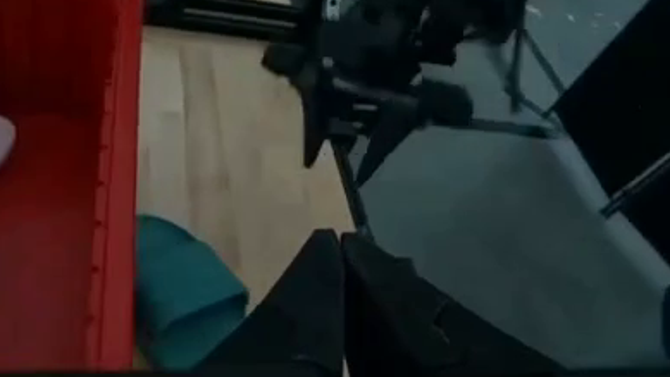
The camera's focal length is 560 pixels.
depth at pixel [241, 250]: 2.0 feet
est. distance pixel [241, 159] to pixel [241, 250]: 0.4 feet
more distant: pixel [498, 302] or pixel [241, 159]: Pixel [498, 302]
